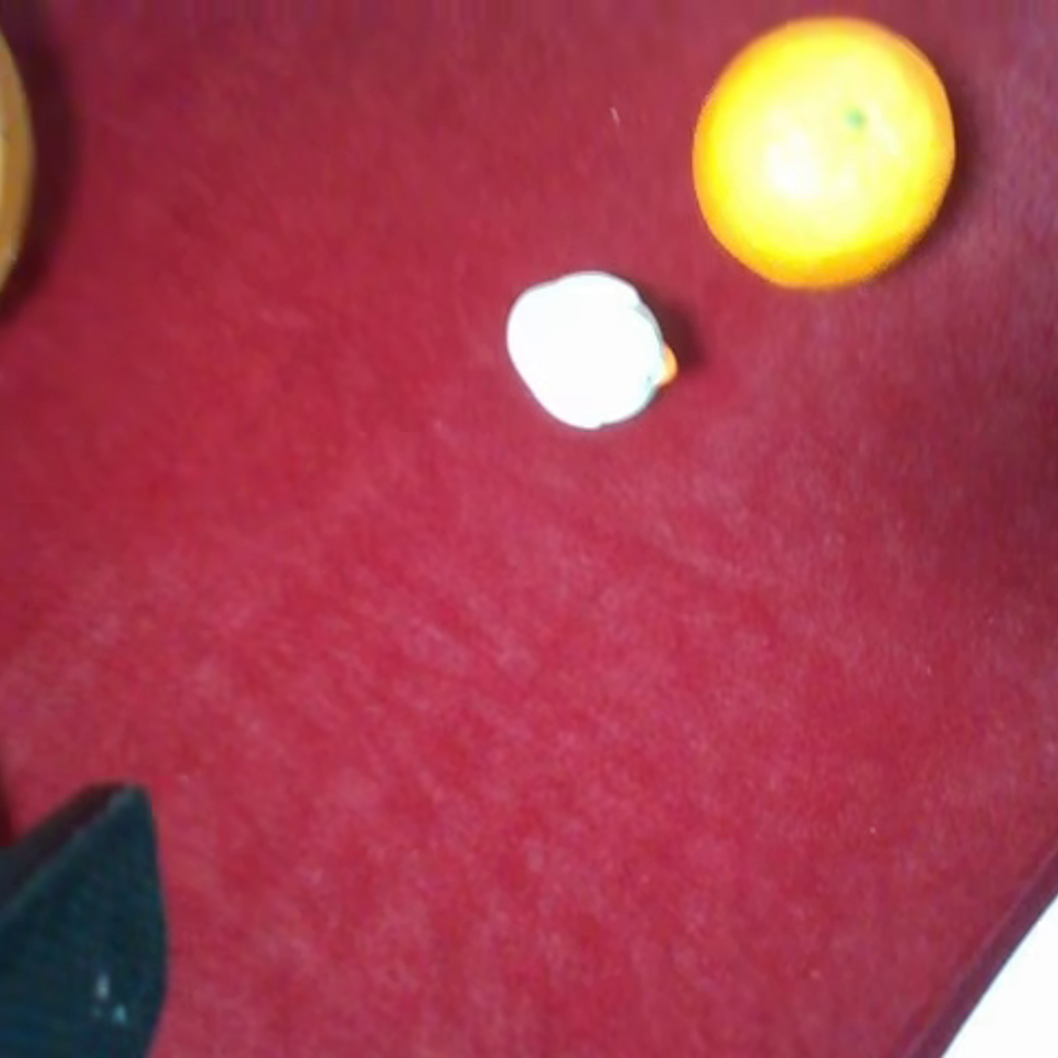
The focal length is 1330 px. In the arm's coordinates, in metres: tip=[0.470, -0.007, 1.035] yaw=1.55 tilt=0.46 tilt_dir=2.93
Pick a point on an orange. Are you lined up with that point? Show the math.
Orange: at (823, 142)
Going straight down, the gripper lands at: (508, 677)
Error right in the image ≈ 0.085 m
Error up in the image ≈ 0.150 m
Image right, in the arm's axes = (cos(yaw), sin(yaw)) = (cos(1.55), sin(1.55)) = (0.021, 1.000)
Image up, in the arm's axes = (-sin(yaw), cos(yaw)) = (-1.000, 0.021)
Move = error right × image right + error up × image up = 0.085 × (0.021, 1.000) + 0.150 × (-1.000, 0.021) = (-0.148, 0.088) m
Goal = tip + move = (0.470, -0.007) + (-0.148, 0.088) = (0.322, 0.081) m
Length of the move = √((-0.148)² + 0.088²) = 0.172 m
Lined up (within 0.02 m)? 0.172 ≥ 0.02, so no
